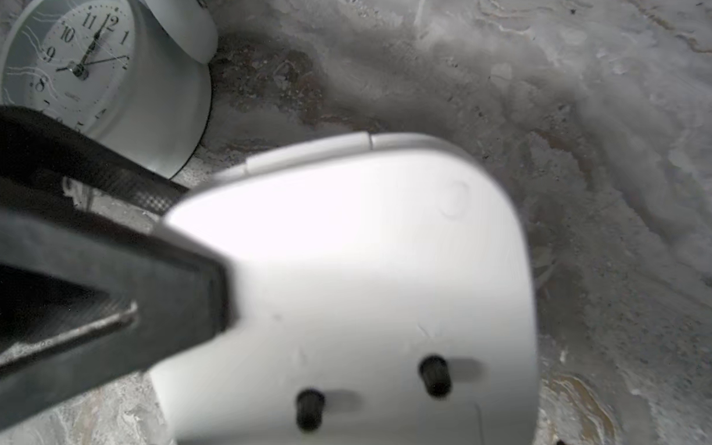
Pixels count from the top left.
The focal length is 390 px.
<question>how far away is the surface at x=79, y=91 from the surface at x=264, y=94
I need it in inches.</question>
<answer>4.0in</answer>
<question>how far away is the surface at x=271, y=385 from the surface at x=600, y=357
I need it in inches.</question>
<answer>6.3in</answer>
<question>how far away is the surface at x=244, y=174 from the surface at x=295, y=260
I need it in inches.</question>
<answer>0.8in</answer>
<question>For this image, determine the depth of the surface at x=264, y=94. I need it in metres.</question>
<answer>0.250m or so.</answer>
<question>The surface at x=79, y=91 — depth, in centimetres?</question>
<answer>The depth is 22.9cm.</answer>
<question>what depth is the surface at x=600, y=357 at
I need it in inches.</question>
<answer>The depth is 6.8in.</answer>
